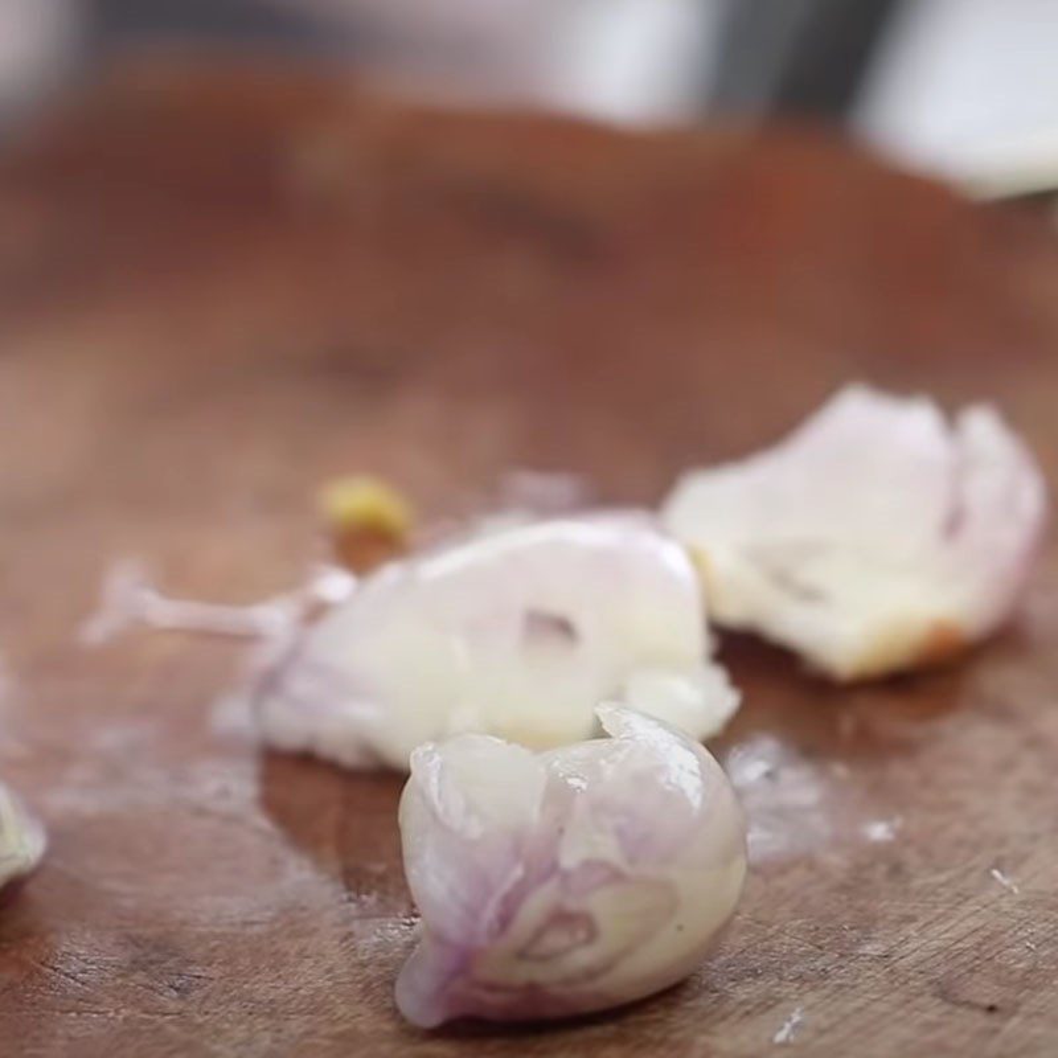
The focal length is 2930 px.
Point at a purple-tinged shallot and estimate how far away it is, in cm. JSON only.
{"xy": [564, 870], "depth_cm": 16.4}
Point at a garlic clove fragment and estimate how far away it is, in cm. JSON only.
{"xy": [501, 644], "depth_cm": 19.2}
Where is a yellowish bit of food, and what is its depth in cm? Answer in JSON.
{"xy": [365, 520], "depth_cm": 22.3}
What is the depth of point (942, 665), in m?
0.202
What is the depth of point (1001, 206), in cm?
25.5
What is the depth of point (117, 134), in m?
0.285
